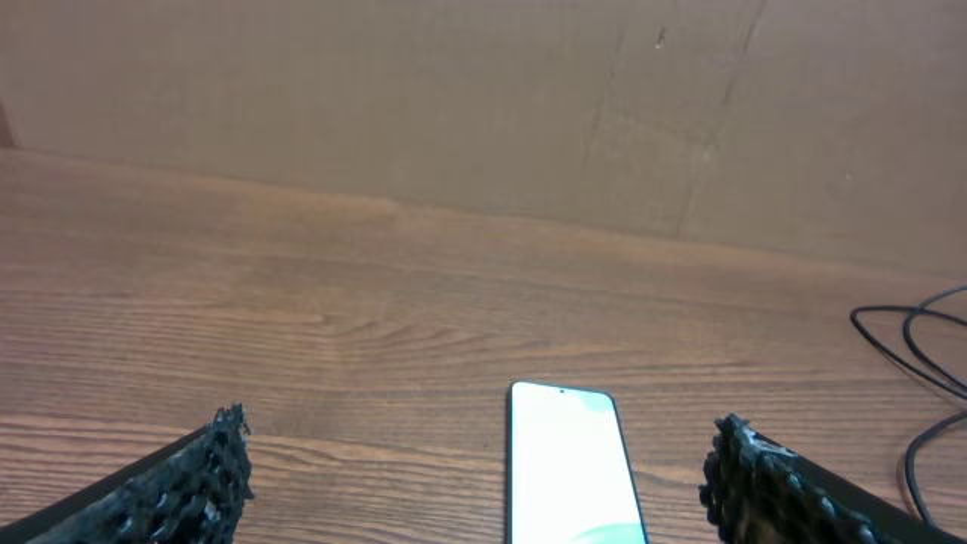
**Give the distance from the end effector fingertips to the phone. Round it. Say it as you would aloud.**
Twenty-one centimetres

